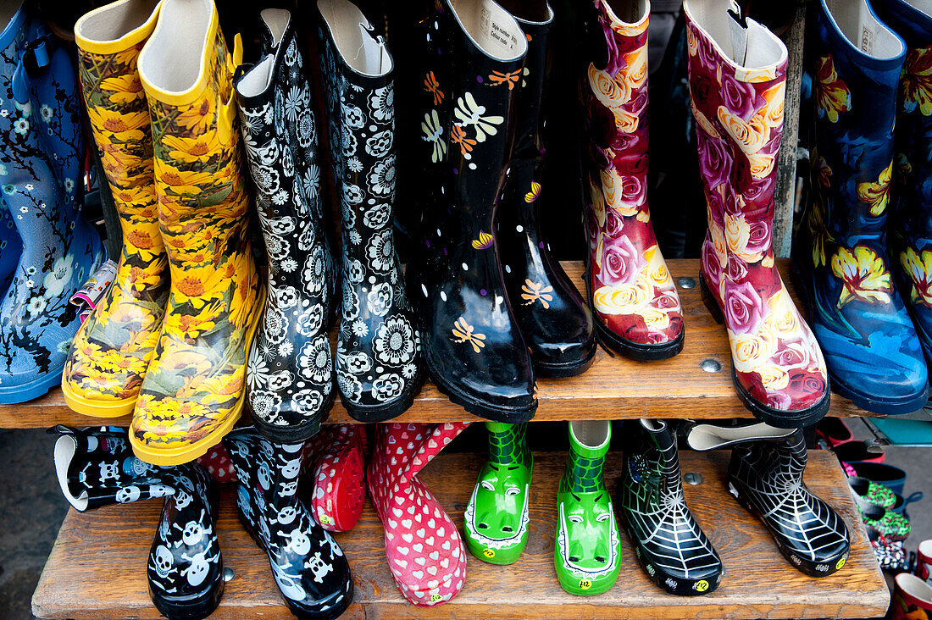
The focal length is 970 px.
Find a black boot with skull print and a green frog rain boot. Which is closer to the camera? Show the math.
Black boot with skull print: at (286, 240), depth ~ 80.9 cm
Green frog rain boot: at (587, 516), depth ~ 96.4 cm
Comparison: 80.9 < 96.4
Closer to the camera: black boot with skull print
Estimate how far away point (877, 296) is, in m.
0.850
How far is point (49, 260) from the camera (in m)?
0.878
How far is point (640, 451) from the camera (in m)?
0.978
